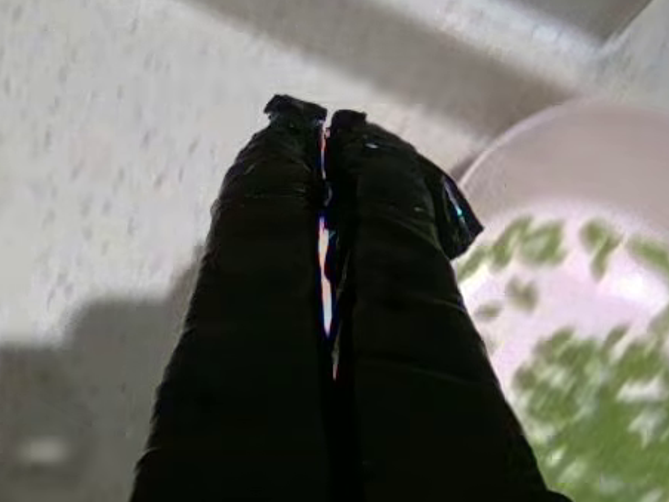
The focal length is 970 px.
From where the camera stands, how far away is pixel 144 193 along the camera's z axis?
28.4cm

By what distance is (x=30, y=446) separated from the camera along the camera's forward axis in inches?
9.94

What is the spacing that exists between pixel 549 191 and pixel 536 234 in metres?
0.015

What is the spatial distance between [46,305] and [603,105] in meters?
0.165

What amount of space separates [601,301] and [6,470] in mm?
182

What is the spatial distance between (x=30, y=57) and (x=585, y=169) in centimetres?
17.5

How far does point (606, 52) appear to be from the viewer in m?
0.288

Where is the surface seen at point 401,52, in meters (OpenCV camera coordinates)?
(0.019, -0.061, 0.298)

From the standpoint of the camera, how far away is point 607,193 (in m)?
0.315

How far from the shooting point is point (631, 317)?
0.307 metres

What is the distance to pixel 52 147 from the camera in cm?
28.2

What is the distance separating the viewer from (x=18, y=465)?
0.250 m

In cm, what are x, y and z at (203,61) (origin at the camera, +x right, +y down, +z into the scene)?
(-4.2, -6.0, 30.4)

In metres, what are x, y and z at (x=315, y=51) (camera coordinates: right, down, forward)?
(-0.007, -0.064, 0.308)

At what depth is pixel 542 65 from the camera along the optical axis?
284 mm

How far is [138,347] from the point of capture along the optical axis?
269 millimetres
